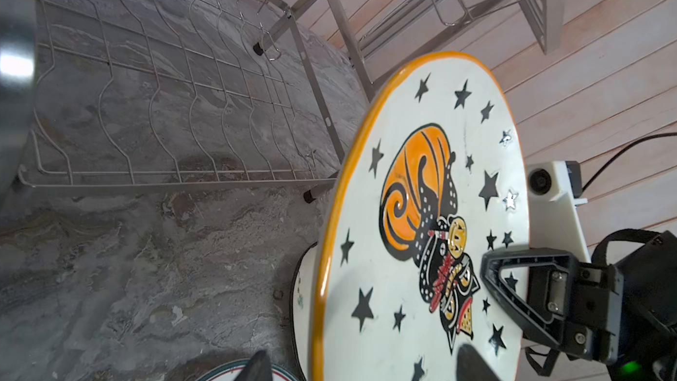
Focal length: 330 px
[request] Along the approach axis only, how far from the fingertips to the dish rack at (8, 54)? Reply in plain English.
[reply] The forward offset of the dish rack at (8, 54) from the gripper's fingertips along the tool axis is 2.3 inches.
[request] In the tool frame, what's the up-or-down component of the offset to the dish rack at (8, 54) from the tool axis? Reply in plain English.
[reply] The up/down move of the end effector in its own frame that lines it up with the dish rack at (8, 54) is 2.8 inches up.
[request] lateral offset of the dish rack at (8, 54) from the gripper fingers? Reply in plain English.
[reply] The off-center distance of the dish rack at (8, 54) from the gripper centerline is 5.0 inches to the left.
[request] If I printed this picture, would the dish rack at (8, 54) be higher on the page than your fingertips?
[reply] Yes.
